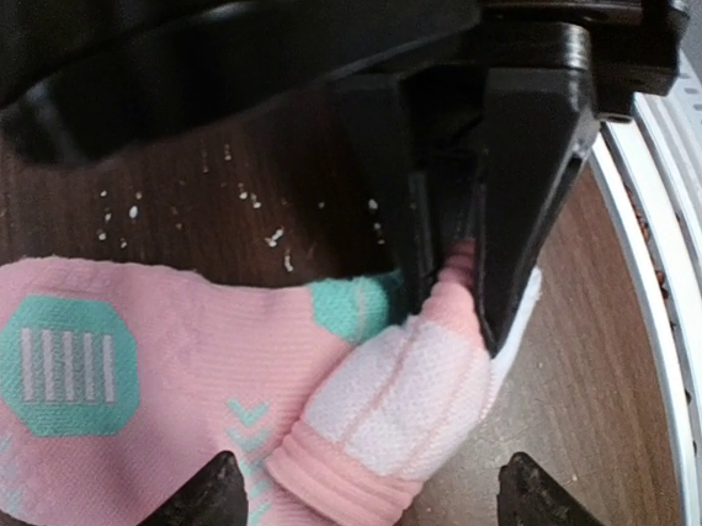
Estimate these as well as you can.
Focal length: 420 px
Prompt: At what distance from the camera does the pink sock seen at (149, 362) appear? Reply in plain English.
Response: That's 12.0 centimeters.

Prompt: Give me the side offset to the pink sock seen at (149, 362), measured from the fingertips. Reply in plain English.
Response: It comes to 7.3 centimeters left.

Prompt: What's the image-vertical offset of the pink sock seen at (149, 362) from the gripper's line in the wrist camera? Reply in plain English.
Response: 0.7 centimeters up.

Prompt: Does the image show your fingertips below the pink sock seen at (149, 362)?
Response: Yes.

